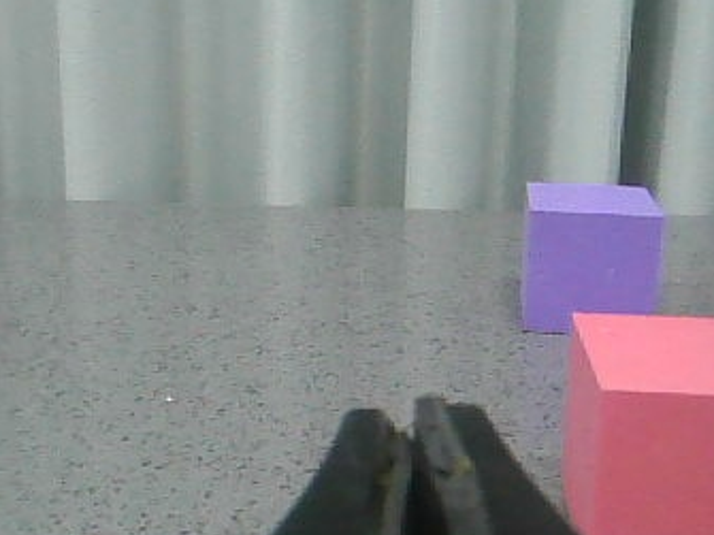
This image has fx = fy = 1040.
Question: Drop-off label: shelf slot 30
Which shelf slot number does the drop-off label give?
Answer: The label gives shelf slot 30.

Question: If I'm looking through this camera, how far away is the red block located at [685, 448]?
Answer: 28.4 centimeters

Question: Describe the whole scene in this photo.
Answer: Two coloured blocks, one purple and one pinkish red, sit on the right side of a speckled grey surface. A pale, folded curtain-like backdrop hangs behind them. The dark tips of a gripper show at the bottom of the view.

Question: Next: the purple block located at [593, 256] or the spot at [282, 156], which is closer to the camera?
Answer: the purple block located at [593, 256]

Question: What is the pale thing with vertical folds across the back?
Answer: It looks like a curtain.

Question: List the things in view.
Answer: Purple block, pinkish-red block, speckled grey surface, pale curtain, dark gripper tips.

